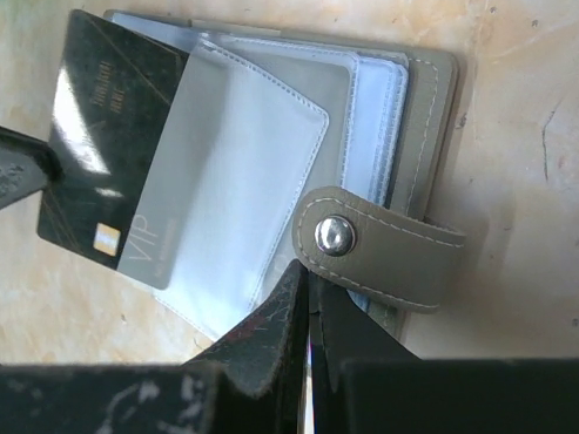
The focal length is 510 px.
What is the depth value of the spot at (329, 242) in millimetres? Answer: 115 mm
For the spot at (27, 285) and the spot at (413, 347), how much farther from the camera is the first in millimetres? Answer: 188 mm
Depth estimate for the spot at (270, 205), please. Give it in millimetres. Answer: 156 mm
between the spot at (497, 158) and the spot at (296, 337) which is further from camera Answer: The spot at (497, 158)
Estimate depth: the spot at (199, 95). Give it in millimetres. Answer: 162 mm
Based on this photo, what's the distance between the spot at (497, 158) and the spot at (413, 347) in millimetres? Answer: 57 mm
